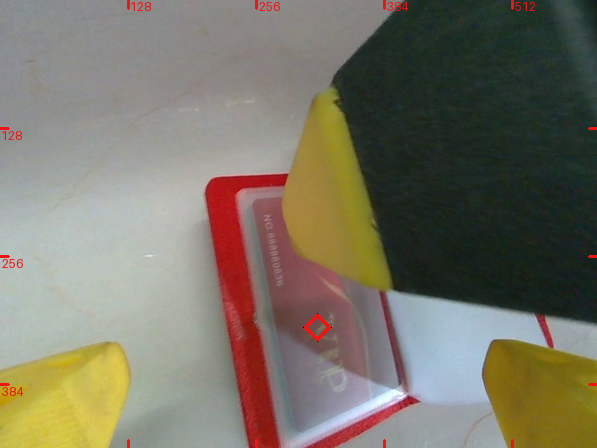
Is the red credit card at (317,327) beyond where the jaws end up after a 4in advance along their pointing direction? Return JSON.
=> {"estimate": false}
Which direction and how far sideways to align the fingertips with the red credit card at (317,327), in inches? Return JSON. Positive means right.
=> {"right_in": 0.2}
